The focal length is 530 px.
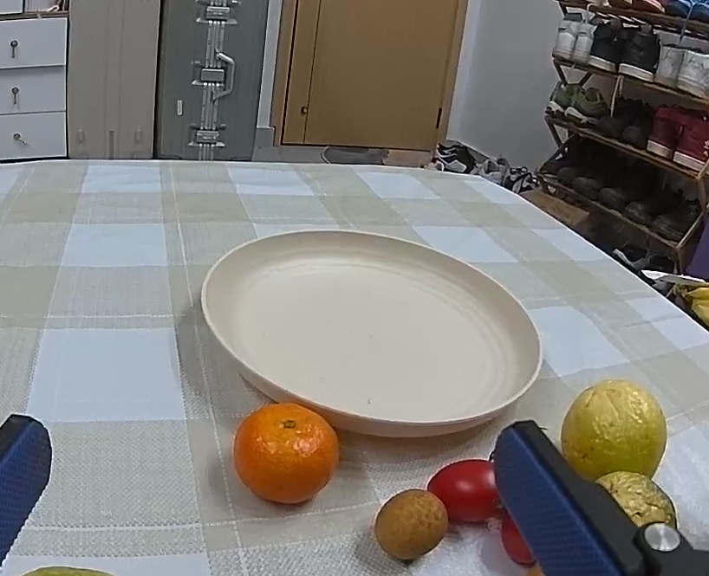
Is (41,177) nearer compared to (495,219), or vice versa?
(41,177)

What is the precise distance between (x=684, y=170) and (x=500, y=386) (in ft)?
4.572

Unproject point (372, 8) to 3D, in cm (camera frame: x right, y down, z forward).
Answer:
(11.5, -123.5, 214.1)

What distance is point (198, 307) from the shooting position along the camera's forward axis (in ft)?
1.022

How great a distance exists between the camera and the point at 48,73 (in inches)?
53.15

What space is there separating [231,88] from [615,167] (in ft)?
4.346

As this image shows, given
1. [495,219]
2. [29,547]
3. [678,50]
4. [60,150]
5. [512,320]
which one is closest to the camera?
[29,547]

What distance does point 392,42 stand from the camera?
226.8 cm

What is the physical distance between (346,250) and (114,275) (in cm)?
16.1

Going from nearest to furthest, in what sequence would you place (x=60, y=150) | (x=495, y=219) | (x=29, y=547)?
(x=29, y=547) < (x=495, y=219) < (x=60, y=150)

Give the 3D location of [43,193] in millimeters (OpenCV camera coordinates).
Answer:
(-276, -84, 413)

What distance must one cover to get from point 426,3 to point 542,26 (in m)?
0.579

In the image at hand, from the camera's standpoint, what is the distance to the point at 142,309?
0.298 metres

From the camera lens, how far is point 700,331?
0.413m

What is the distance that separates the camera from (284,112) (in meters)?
2.245

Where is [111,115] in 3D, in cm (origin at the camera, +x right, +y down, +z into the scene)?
(-76.5, -55.4, 151.1)

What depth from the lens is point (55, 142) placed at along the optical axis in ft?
4.838

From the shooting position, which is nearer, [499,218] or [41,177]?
[41,177]

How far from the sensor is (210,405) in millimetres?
241

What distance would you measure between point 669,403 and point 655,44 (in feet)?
4.745

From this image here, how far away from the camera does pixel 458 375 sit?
0.296m

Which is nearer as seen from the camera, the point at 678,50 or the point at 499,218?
the point at 499,218

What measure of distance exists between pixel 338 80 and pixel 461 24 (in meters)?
0.707
